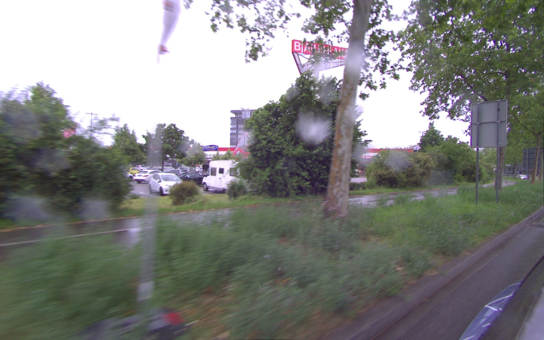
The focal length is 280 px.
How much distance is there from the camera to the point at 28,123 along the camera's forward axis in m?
7.98

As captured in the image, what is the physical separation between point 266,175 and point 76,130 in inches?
295

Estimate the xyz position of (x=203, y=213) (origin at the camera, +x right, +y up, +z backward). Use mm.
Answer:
(-2136, -1470, -9279)

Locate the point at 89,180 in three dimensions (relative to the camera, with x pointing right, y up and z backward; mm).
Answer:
(-5408, -398, -8493)

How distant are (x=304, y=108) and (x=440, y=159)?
21601mm

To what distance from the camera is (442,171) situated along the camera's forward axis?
29.0 m

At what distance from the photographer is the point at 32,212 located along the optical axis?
304 inches

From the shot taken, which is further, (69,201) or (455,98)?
(455,98)

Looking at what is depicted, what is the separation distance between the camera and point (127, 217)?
8.48 m

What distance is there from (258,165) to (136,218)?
6741 mm

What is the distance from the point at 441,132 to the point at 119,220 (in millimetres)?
57184

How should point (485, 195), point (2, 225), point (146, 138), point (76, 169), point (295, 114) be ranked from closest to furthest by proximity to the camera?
point (2, 225) → point (76, 169) → point (485, 195) → point (295, 114) → point (146, 138)

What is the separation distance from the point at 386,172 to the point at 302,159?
975 centimetres

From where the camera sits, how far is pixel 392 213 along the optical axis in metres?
8.57

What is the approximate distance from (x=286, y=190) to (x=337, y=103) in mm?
8981

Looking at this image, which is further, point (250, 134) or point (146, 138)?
point (146, 138)

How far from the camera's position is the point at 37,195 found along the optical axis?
7584 mm

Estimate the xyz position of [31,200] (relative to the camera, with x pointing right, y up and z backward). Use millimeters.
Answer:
(-6302, -868, -7488)

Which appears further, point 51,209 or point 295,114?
point 295,114

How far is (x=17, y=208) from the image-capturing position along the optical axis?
7.55 meters

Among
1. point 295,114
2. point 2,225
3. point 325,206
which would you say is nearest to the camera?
point 325,206

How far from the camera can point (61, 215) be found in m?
7.64

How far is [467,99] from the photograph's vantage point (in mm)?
17338
